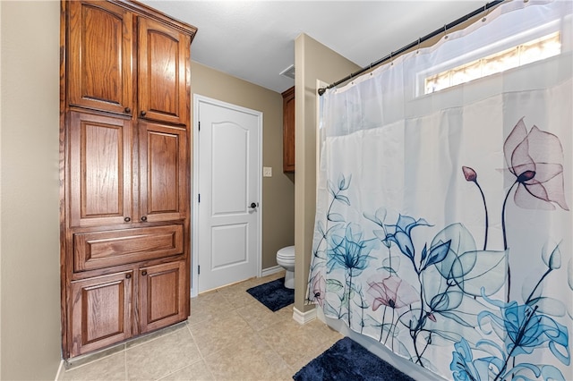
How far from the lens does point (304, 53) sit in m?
1.80

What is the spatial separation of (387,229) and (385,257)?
0.57 ft

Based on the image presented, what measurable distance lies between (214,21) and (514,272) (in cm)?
240

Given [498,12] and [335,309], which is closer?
[498,12]

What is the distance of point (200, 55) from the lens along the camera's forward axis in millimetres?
2137

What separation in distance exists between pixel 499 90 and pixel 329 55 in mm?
1458

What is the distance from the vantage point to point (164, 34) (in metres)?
1.63

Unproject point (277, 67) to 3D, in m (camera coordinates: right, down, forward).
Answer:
(-0.10, -1.36, 2.34)

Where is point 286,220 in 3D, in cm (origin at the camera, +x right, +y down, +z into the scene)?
(-1, 43, 305)

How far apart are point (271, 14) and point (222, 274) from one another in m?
2.55

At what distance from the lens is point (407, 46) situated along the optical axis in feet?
4.12

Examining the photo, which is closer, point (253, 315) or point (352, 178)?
point (352, 178)

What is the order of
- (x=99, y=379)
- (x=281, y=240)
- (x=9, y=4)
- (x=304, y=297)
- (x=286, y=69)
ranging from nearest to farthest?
(x=9, y=4)
(x=99, y=379)
(x=304, y=297)
(x=286, y=69)
(x=281, y=240)

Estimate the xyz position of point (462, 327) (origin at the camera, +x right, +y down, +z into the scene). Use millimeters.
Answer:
(844, 659, 1018)

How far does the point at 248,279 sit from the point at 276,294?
543 mm

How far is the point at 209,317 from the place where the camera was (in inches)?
73.8

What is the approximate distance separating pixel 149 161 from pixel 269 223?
1.66 m

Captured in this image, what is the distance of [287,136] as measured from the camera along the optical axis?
292cm

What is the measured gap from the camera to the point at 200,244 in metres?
2.35

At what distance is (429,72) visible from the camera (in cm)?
113

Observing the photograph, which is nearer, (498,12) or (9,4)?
(9,4)

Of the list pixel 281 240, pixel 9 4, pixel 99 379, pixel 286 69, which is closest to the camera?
pixel 9 4

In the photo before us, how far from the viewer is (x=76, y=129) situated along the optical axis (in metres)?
1.33
